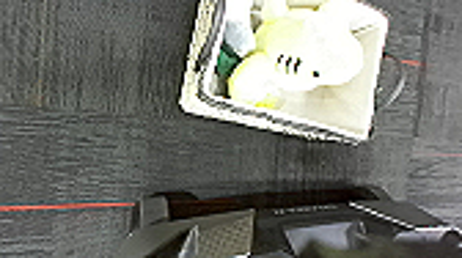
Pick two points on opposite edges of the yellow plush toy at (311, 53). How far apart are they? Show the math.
Actual size ~ 19.2 cm
Opposite edges: (251, 53), (361, 53)
Size in pixels = 361 - 251 = 110 px
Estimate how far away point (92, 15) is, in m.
0.48
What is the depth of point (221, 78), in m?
0.54
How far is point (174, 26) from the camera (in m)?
0.53
